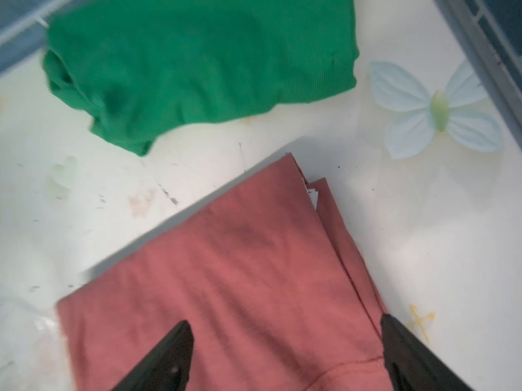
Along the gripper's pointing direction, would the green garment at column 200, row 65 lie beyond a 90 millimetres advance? Yes.
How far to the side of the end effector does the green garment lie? Relative to the jaws, the side-to-side position of the green garment is 72 millimetres to the left.
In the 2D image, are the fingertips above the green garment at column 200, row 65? No.
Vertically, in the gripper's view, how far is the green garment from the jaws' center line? To line the gripper up with the green garment in its own frame, it must move 100 millimetres up.
